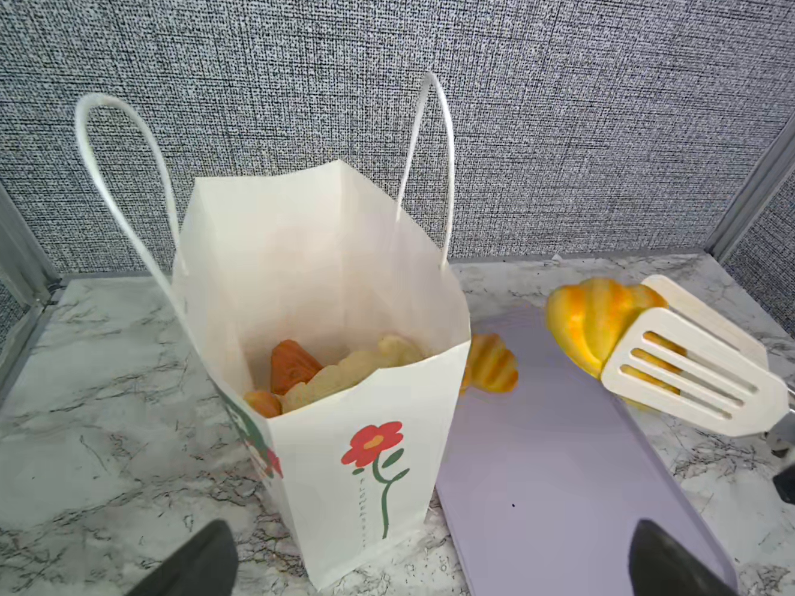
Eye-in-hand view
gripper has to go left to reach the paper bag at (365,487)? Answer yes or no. yes
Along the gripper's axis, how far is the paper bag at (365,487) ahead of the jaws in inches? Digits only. 4.7
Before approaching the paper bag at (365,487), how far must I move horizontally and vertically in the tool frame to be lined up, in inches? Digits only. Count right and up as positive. [-1.5, -4.8]
